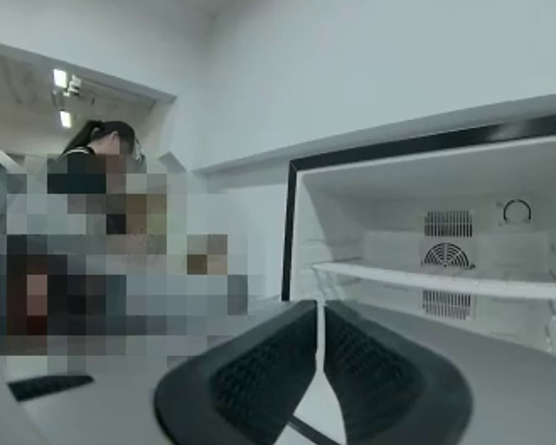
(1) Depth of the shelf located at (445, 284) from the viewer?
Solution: Close to 29 centimetres.
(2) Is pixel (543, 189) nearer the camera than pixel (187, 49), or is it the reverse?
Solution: The closer one is pixel (543, 189).
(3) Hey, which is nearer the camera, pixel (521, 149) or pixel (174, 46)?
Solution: Pixel (521, 149) sits closer.
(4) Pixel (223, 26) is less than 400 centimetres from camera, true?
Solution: yes
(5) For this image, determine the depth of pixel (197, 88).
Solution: Close to 227 centimetres.
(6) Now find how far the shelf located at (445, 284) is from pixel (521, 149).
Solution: 19 centimetres or so.
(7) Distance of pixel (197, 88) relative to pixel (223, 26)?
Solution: My estimate is 67 centimetres.
